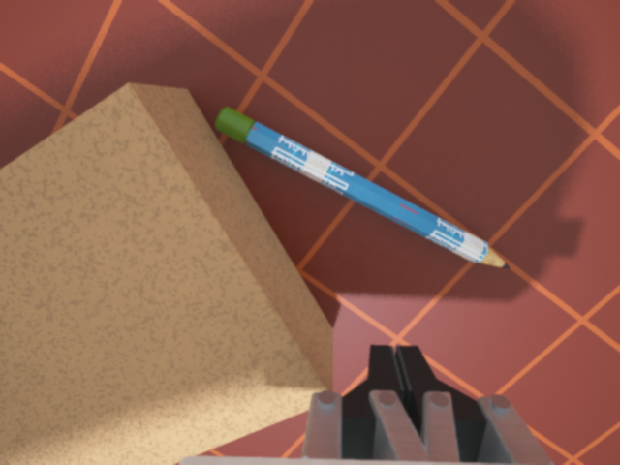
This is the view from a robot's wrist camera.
Is the pencil at (355, 187) nearer to the point the photo was taken from than the box at (144, 294)?
[A] Yes
[B] No
[B]

Estimate the extra distance from the camera to the spot at (158, 407) compared with the spot at (166, 139).
[A] 5.9 cm
[B] 3.1 cm
[B]

Estimate the camera's range to the spot at (139, 414).
[A] 14.5 cm
[B] 66.8 cm
[C] 24.1 cm
[D] 40.1 cm
[A]

Under 6 cm from the camera, the spot at (50, 40)?
[A] Yes
[B] No
[B]

How far away does the spot at (111, 265) sit from the point where this was shot?
[A] 19.8 cm
[B] 8.0 cm
[C] 12.6 cm
[C]

What's the range from the camera to the spot at (592, 116)?
[A] 7.6 cm
[B] 14.6 cm
[C] 28.1 cm
[B]

Estimate the distance that separates the box at (144, 294) and the spot at (166, 139).
[A] 2.9 cm
[B] 5.2 cm
[C] 1.6 cm
[B]

